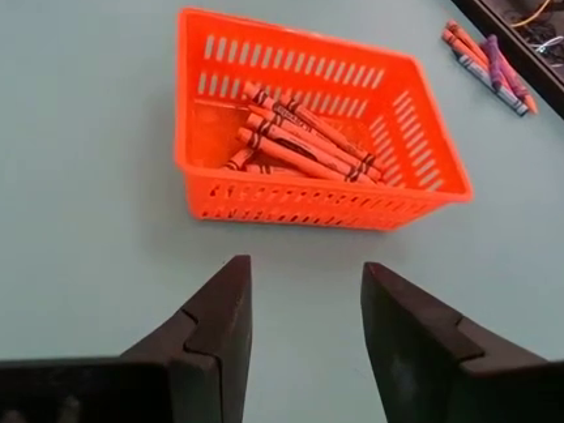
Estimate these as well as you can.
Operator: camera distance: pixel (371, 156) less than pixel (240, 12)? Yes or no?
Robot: yes
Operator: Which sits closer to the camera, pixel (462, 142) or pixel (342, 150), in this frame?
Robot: pixel (342, 150)
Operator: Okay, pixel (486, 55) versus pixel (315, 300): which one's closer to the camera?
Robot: pixel (315, 300)
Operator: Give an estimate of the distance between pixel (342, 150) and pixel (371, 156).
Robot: 2.0 cm
